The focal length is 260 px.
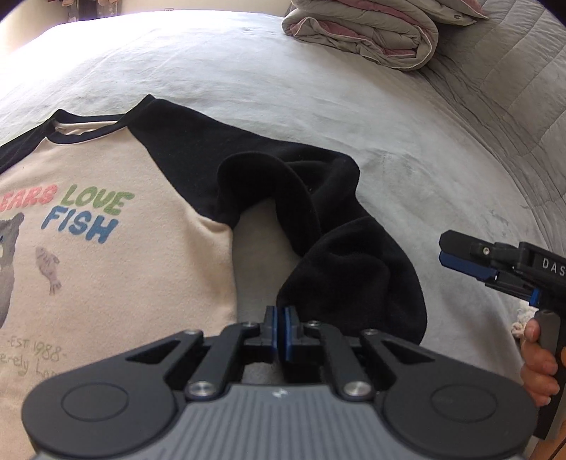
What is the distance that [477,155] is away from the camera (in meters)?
0.399

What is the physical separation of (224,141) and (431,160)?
0.987ft

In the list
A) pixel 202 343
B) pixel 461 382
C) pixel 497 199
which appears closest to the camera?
pixel 461 382

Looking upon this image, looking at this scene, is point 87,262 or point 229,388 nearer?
point 229,388

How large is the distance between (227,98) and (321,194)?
22.4 cm

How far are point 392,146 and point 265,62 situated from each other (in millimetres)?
315

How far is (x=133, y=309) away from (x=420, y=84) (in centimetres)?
89.0

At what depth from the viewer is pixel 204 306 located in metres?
0.163

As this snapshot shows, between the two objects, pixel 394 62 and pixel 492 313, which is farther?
pixel 394 62

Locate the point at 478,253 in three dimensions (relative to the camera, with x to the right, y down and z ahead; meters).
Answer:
(0.149, 0.003, 0.158)

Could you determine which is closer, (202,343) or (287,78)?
(202,343)

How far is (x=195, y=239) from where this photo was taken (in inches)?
7.17

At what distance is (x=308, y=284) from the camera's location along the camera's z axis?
0.157 metres

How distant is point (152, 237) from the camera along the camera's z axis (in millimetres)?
183

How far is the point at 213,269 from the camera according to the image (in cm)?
17.2

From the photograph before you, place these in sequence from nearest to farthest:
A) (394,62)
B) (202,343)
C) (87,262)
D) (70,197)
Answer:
(202,343), (87,262), (70,197), (394,62)

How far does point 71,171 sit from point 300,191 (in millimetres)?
231

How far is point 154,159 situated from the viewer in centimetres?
22.6

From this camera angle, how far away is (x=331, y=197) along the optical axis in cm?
21.4

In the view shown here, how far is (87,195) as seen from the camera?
0.191 m

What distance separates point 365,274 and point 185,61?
498mm

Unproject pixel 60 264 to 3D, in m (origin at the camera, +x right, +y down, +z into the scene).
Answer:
(-0.167, 0.012, 0.151)

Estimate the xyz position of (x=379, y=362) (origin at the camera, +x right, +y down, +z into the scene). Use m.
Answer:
(0.032, 0.036, 0.074)
